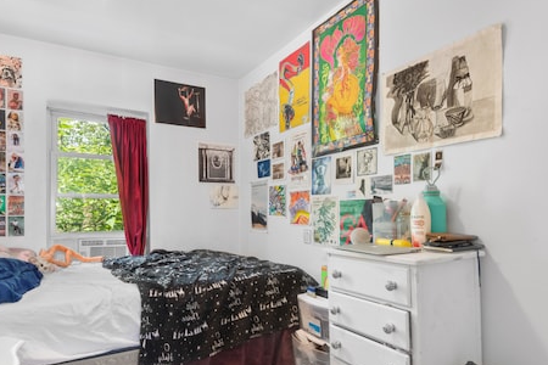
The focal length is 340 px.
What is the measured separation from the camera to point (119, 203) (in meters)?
3.20

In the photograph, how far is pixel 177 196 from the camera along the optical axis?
3381 mm

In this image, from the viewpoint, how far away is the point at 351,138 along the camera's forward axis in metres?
2.34

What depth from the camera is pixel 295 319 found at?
2254mm

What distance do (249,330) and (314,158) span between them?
134 cm

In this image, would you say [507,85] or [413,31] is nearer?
[507,85]

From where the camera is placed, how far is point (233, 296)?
2.05 m

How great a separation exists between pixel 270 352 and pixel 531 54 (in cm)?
206

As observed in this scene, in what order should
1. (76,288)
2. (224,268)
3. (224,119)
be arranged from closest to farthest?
(76,288)
(224,268)
(224,119)

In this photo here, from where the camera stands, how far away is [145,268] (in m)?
2.36

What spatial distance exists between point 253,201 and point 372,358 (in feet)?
6.95

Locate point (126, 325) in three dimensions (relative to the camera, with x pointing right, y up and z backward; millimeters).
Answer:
(-795, -769, -1727)

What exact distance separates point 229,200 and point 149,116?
1153 mm

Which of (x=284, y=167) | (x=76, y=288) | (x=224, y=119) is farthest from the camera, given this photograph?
(x=224, y=119)

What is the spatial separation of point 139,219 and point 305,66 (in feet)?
6.59

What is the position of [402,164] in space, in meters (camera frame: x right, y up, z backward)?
(0.73, 0.09, -2.00)

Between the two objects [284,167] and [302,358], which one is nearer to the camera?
[302,358]

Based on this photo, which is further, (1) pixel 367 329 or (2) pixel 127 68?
(2) pixel 127 68

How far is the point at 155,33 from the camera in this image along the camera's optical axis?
9.22 feet

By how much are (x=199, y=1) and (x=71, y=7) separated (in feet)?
2.99

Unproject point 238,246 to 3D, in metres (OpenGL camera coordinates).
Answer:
(-0.39, -0.70, -3.62)

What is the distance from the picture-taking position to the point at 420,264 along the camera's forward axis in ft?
4.54

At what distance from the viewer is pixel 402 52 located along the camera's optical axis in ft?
6.79
